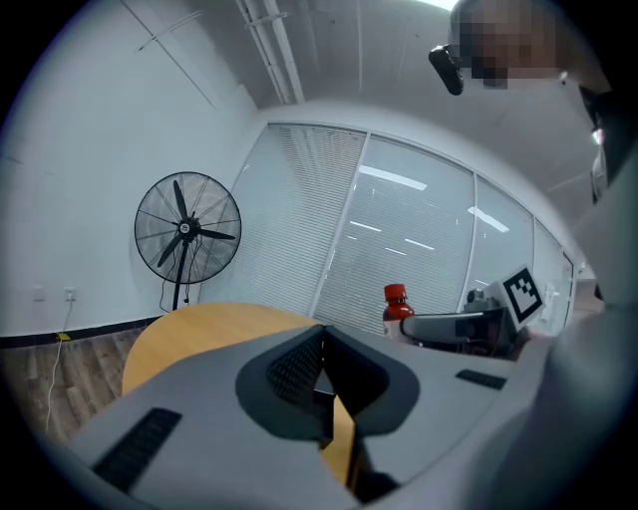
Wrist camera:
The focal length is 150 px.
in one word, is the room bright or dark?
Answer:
bright
What's the distance from my viewpoint to the bottle at (396,311)? No need to be exact.
Answer:
18cm
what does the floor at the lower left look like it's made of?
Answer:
wood or wood-look planks
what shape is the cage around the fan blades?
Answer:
the fan's cage is round.
